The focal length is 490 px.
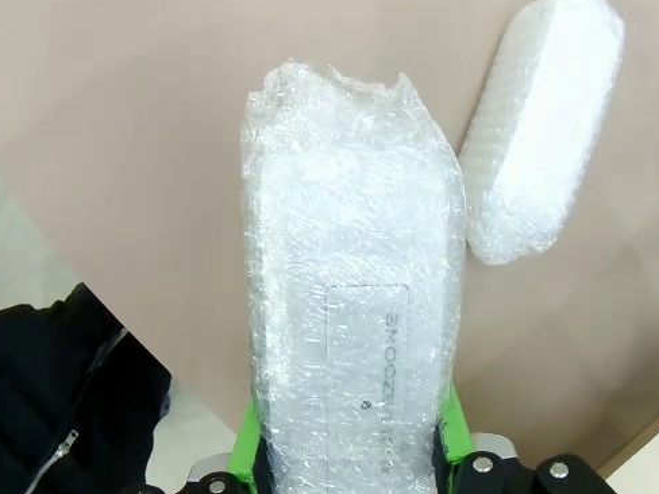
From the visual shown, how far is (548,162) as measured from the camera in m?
0.241

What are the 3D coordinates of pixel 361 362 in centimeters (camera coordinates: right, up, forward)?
(0.8, -2.8, 11.5)

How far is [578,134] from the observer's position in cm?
23.8

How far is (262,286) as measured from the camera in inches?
4.44

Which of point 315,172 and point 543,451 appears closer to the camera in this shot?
point 315,172

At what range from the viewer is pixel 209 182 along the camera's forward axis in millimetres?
318

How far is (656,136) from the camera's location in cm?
31.6

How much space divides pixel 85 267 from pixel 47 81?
140 millimetres

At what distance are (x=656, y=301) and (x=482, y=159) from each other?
0.226 meters

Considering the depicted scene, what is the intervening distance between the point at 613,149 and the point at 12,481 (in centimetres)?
54.8

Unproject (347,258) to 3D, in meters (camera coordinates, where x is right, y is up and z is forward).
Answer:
(0.004, -0.003, 0.111)

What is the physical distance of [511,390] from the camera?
358 millimetres

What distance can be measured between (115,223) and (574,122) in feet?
0.984

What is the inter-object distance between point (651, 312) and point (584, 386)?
0.087 meters

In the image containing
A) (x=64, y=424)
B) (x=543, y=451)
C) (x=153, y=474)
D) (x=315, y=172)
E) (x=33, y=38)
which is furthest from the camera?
(x=153, y=474)

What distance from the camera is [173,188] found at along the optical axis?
1.042 ft

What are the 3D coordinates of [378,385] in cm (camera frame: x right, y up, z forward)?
(1.2, -3.4, 11.7)

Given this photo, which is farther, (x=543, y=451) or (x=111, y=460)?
(x=111, y=460)

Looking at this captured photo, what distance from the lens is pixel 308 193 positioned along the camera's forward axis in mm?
109

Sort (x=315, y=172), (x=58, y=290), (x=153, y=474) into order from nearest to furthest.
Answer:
(x=315, y=172), (x=58, y=290), (x=153, y=474)

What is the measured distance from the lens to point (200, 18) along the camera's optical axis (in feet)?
0.961

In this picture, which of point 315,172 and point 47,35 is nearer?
point 315,172

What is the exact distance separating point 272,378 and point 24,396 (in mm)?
406
